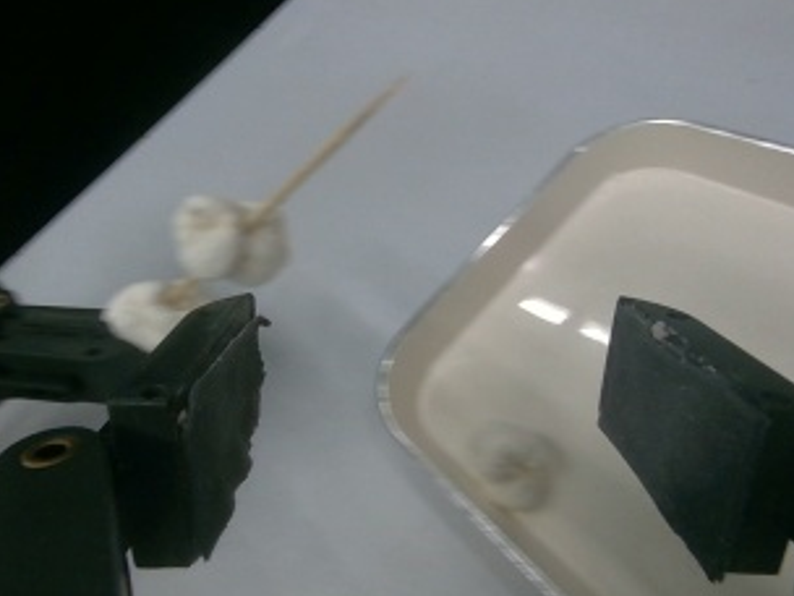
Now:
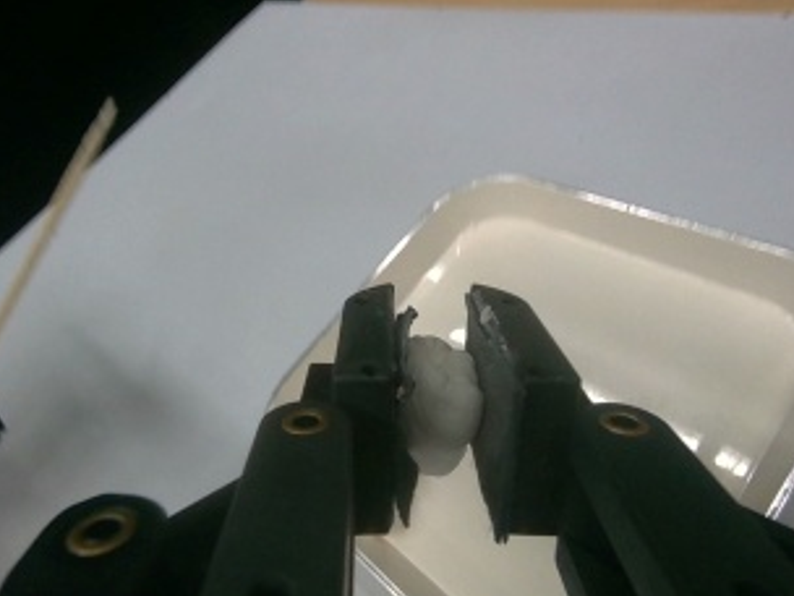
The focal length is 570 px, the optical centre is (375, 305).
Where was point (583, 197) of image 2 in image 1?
[760, 146]
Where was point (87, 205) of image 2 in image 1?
[176, 144]
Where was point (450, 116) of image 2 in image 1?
[581, 54]
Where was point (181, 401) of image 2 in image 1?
[281, 351]
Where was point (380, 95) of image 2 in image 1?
[496, 31]
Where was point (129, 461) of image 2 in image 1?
hidden
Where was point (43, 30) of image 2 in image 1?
out of view
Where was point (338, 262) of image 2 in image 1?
[452, 213]
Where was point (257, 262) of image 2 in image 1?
[360, 209]
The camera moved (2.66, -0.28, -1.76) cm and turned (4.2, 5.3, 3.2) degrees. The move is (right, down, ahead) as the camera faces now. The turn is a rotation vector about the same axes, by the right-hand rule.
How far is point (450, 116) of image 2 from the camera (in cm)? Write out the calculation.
Same point in image 1: (581, 54)
Lens distortion: small
Without the rotation = (581, 54) rotated by (-4.2, -5.3, -3.2) degrees = (506, 99)
Parallax in x = 506 - 450 = 56 px
Pixels from centre = 506 - 375 = 131 px
Depth = (focal length * move right - pixels from centre * move ahead) / parallax = (570 * 2.66 - 131 * (-1.76)) / 56 = (1516.2 - (-230.56)) / 56 = 1746.76 / 56 = 31.2 cm
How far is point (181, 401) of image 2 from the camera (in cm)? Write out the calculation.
Same point in image 1: (281, 351)
Lens distortion: small
Without the rotation = (281, 351) rotated by (-4.2, -5.3, -3.2) degrees = (229, 402)
Parallax in x = 229 - 181 = 48 px
Pixels from centre = 229 - 375 = -146 px
Depth = (focal length * move right - pixels from centre * move ahead) / parallax = (570 * 2.66 - (-146) * (-1.76)) / 48 = (1516.2 - 256.96) / 48 = 1259.24 / 48 = 26.2 cm
